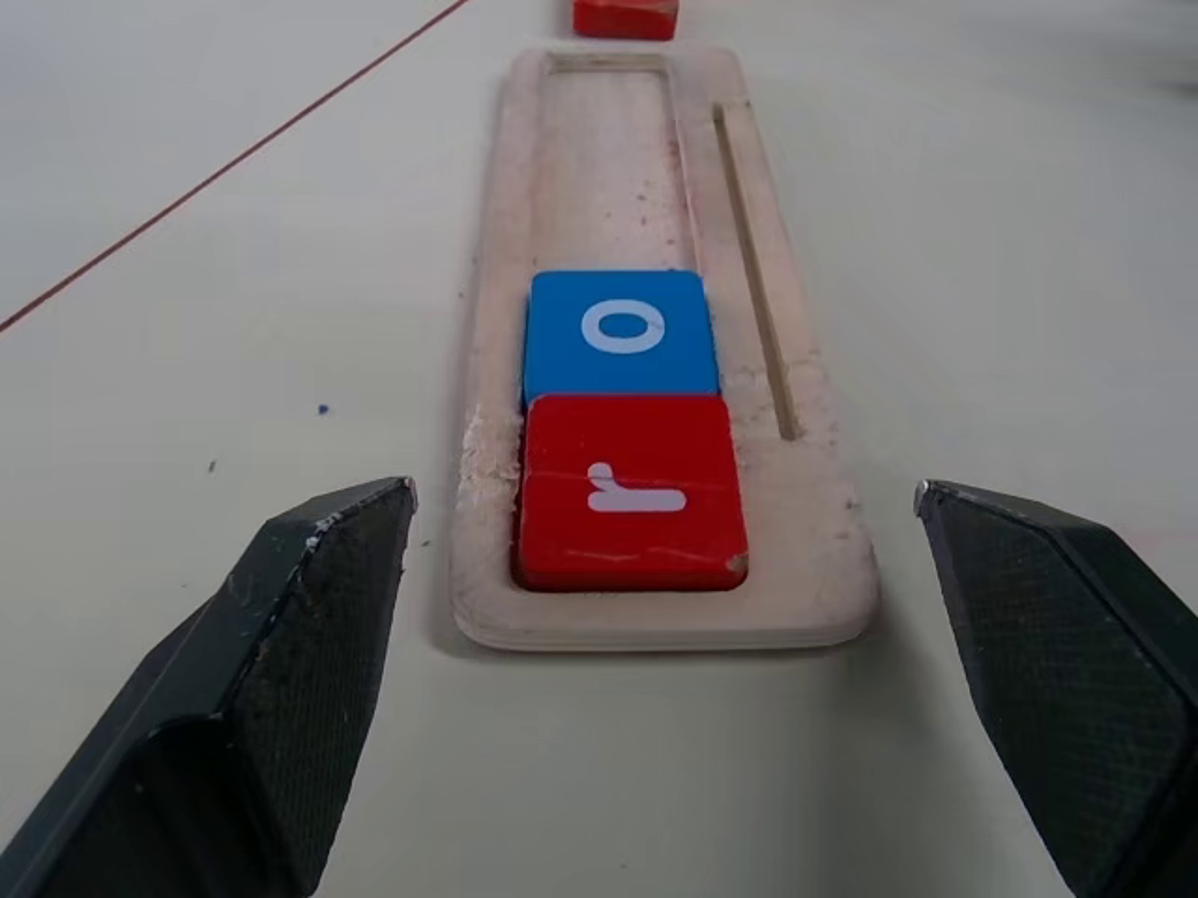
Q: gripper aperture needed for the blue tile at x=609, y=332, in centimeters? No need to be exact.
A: I'd say 3 centimeters.
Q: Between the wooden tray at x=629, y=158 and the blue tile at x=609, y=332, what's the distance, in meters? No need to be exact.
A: ~0.07 meters
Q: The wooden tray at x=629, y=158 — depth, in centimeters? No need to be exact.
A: 17 centimeters, roughly.
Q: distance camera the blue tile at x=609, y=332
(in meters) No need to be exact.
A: The camera is 0.13 meters from the blue tile at x=609, y=332.
